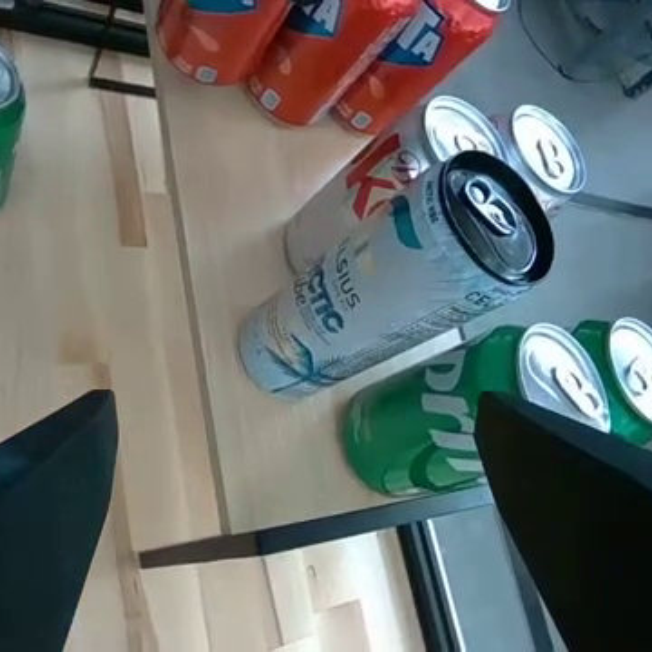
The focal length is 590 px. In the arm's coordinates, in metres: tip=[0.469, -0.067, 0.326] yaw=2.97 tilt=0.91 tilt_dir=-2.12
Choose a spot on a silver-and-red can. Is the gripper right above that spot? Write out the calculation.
Silver-and-red can: at (544, 153)
Where the gripper would land: (60, 555)
Gap right in the image: about 0.180 m
Gap up in the image: about 0.181 m
Image right, in the arm's axes = (cos(yaw), sin(yaw)) = (cos(2.97), sin(2.97)) = (-0.985, 0.171)
Image up, in the arm's axes = (-sin(yaw), cos(yaw)) = (-0.171, -0.985)
Move = gap right * image right + gap up * image up = 0.180 * (-0.985, 0.171) + 0.181 * (-0.171, -0.985) = (-0.208, -0.148) m
New position = tip + move = (0.469, -0.067) + (-0.208, -0.148) = (0.261, -0.215) m
Distance to move = sqrt((-0.208)^2 + (-0.148)^2) = 0.255 m
Lined up (within 0.02 m)? 0.255 >= 0.02, so no
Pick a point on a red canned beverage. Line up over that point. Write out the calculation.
Red canned beverage: at (214, 33)
Where the gripper would land: (60, 555)
Gap right in the image: about 0.016 m
Gap up in the image: about 0.252 m
Image right, in the arm's axes = (cos(yaw), sin(yaw)) = (cos(2.97), sin(2.97)) = (-0.985, 0.171)
Image up, in the arm's axes = (-sin(yaw), cos(yaw)) = (-0.171, -0.985)
Move = gap right * image right + gap up * image up = 0.016 * (-0.985, 0.171) + 0.252 * (-0.171, -0.985) = (-0.059, -0.245) m
New position = tip + move = (0.469, -0.067) + (-0.059, -0.245) = (0.410, -0.312) m
Distance to move = sqrt((-0.059)^2 + (-0.245)^2) = 0.252 m
Lined up before moving (within 0.02 m)? 0.252 >= 0.02, so no
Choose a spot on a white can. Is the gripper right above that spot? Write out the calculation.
White can: at (444, 129)
Where the gripper would land: (60, 555)
Gap right in the image: about 0.110 m
Gap up in the image: about 0.168 m
Image right, in the arm's axes = (cos(yaw), sin(yaw)) = (cos(2.97), sin(2.97)) = (-0.985, 0.171)
Image up, in the arm's axes = (-sin(yaw), cos(yaw)) = (-0.171, -0.985)
Move = gap right * image right + gap up * image up = 0.110 * (-0.985, 0.171) + 0.168 * (-0.171, -0.985) = (-0.137, -0.147) m
New position = tip + move = (0.469, -0.067) + (-0.137, -0.147) = (0.332, -0.214) m
Distance to move = sqrt((-0.137)^2 + (-0.147)^2) = 0.201 m
Lined up (within 0.02 m)? 0.201 >= 0.02, so no
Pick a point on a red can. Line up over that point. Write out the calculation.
Red can: at (448, 29)
Where the gripper would land: (60, 555)
Gap right in the image: about 0.145 m
Gap up in the image: about 0.273 m
Image right, in the arm's axes = (cos(yaw), sin(yaw)) = (cos(2.97), sin(2.97)) = (-0.985, 0.171)
Image up, in the arm's axes = (-sin(yaw), cos(yaw)) = (-0.171, -0.985)
Move = gap right * image right + gap up * image up = 0.145 * (-0.985, 0.171) + 0.273 * (-0.171, -0.985) = (-0.190, -0.244) m
New position = tip + move = (0.469, -0.067) + (-0.190, -0.244) = (0.279, -0.311) m
Distance to move = sqrt((-0.190)^2 + (-0.244)^2) = 0.309 m
Lined up before moving (within 0.02 m)? 0.309 >= 0.02, so no
